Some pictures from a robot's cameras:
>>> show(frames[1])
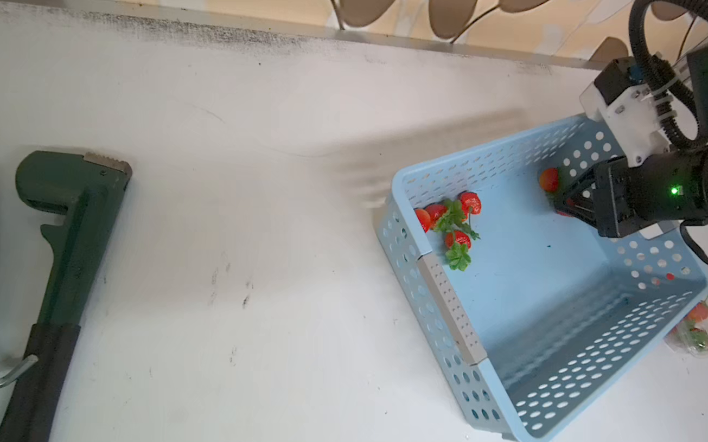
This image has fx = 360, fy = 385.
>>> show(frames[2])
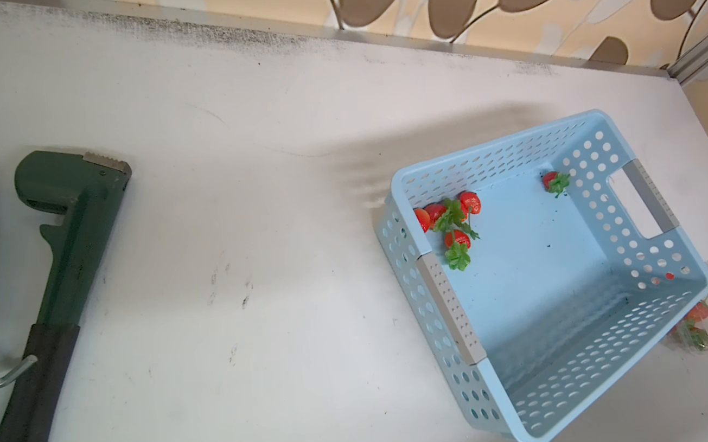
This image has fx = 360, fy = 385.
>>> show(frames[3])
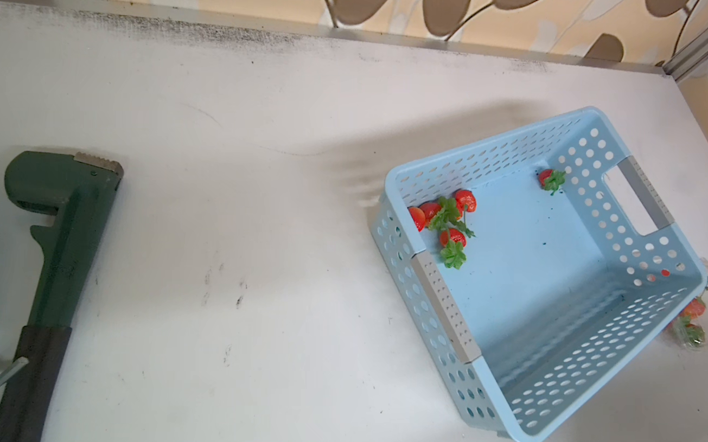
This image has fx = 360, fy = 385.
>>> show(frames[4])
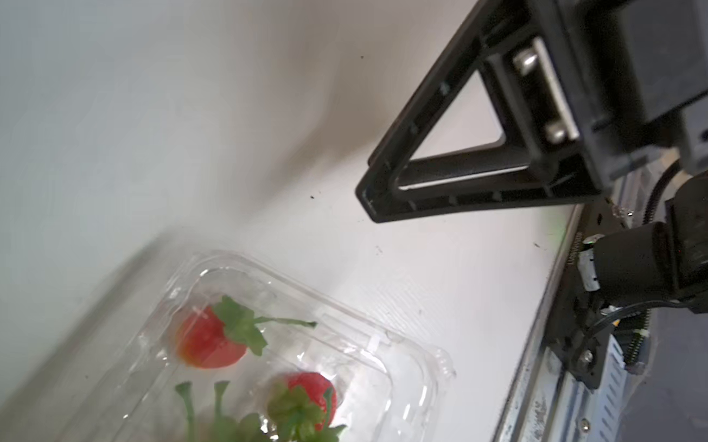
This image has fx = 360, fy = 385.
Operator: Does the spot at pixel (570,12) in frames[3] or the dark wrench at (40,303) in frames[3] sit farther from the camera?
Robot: the spot at pixel (570,12) in frames[3]
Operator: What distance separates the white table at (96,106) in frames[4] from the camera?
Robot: ~16.5 cm
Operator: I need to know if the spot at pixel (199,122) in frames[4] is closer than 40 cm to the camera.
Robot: yes
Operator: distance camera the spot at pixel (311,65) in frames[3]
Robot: ~41.6 cm
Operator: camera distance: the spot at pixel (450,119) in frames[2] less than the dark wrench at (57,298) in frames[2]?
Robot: no
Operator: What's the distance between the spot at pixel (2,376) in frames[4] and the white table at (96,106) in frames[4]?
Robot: ~9.9 cm
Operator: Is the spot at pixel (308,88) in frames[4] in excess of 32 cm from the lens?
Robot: no
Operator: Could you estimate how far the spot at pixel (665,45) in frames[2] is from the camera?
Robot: ~60.9 cm
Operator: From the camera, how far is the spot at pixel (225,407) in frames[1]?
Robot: ~26.0 cm
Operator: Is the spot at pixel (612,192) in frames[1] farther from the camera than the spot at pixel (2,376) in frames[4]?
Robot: yes
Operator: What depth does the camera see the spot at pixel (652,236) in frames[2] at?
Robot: ~36.7 cm
